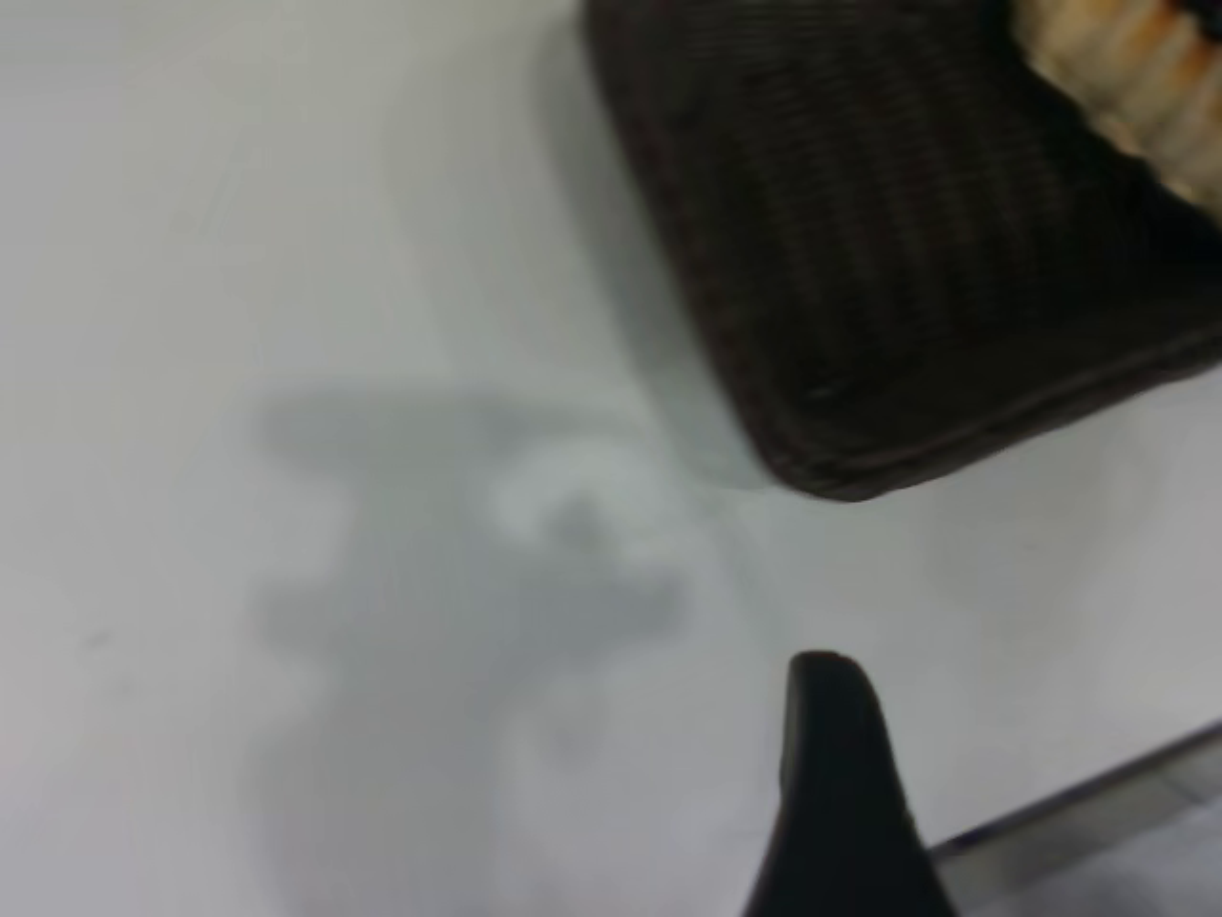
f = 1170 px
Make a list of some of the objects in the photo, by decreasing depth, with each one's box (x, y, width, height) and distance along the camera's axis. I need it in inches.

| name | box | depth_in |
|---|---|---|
| dark brown woven basket | [588, 0, 634, 501] | 18.6 |
| beige ridged object | [1014, 0, 208, 224] | 17.6 |

